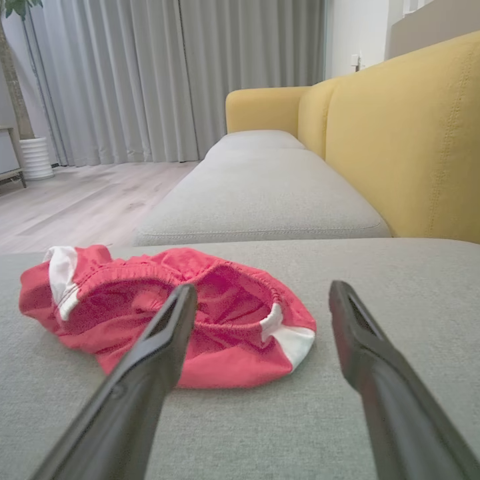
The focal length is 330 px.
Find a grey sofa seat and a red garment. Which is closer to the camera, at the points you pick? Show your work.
Grey sofa seat: at (262, 192), depth ≈ 79.0 cm
Red garment: at (93, 295), depth ≈ 25.0 cm
Compare the depths: 25.0 < 79.0
Closer: red garment
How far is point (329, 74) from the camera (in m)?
2.967
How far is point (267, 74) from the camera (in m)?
3.268
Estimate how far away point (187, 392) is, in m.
0.234
